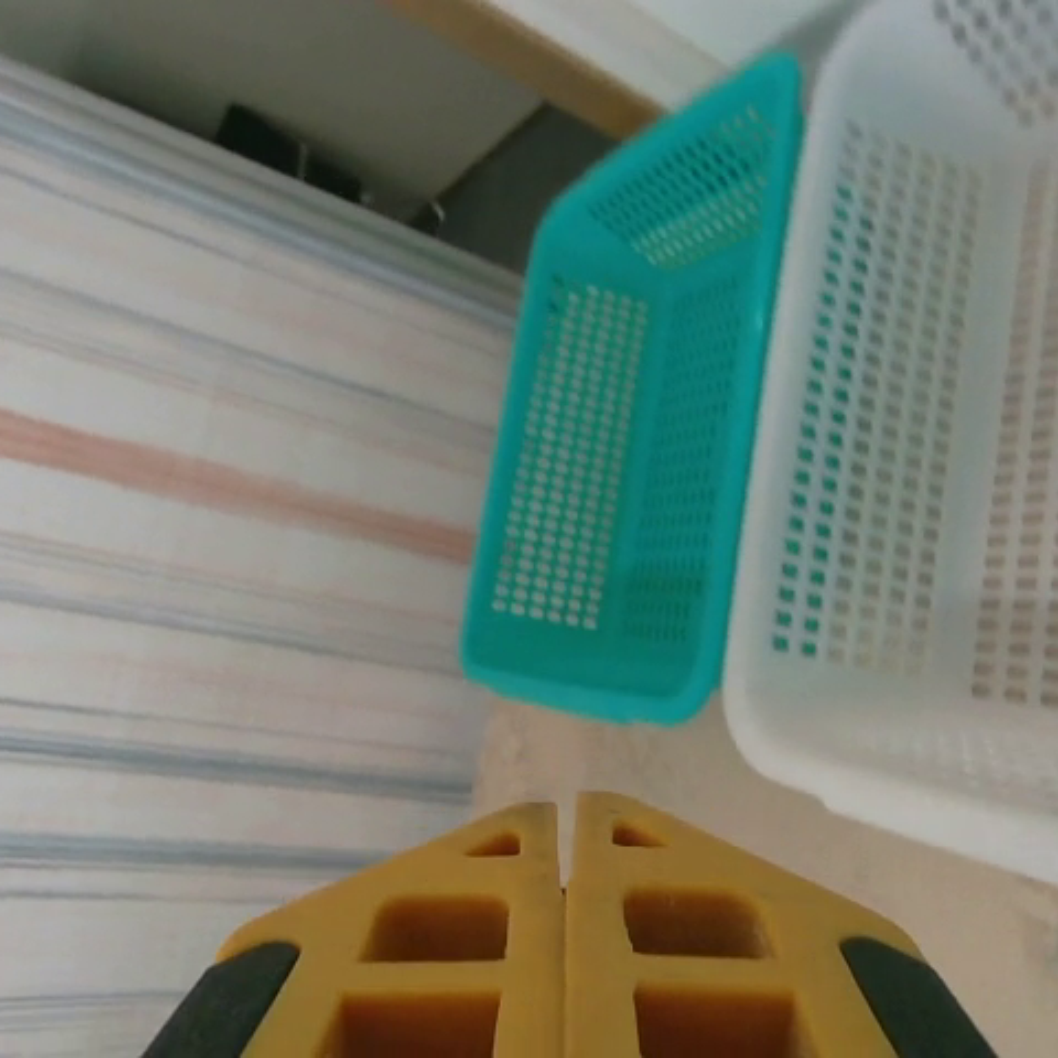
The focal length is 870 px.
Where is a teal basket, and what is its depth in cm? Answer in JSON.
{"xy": [609, 527], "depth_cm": 63.6}
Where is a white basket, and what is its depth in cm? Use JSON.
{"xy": [1001, 622], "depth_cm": 37.4}
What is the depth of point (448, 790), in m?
0.816
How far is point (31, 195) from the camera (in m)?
0.659
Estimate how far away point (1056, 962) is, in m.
0.331
